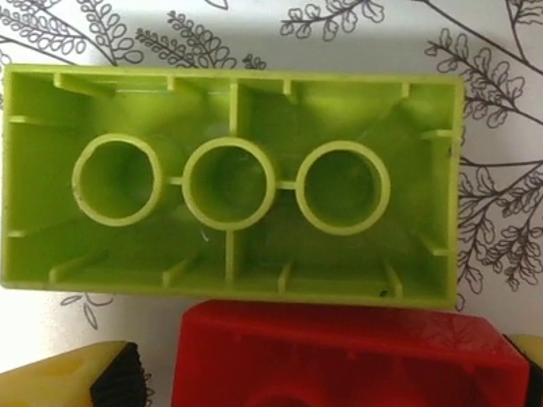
**Would a gripper starting at the right edge of the image have more or less risk of hitting the red brick @ (354, 386) than one at the left edge?
(A) less (B) more**
(B) more

**To slip past the red brick @ (354, 386) without contact, should the gripper travel along the right or left part of the frame?
(A) right (B) left**
(B) left

